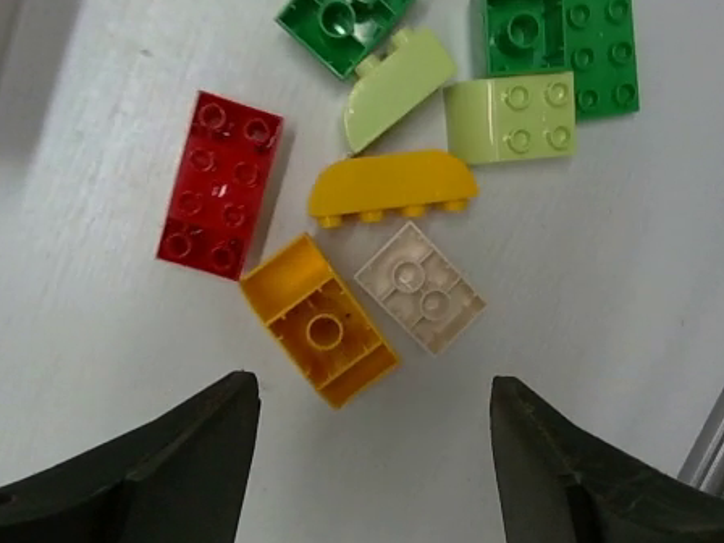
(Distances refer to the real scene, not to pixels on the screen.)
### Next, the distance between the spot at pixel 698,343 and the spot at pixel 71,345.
276 mm.

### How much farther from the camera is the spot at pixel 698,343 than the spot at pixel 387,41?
38 mm.

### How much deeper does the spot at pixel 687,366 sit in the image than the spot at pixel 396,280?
40 mm.

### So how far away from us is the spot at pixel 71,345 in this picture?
260 mm.

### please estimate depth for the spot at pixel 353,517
281 mm.

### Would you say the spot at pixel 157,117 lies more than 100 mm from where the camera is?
Yes.

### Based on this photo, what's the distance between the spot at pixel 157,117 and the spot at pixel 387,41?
93 mm.

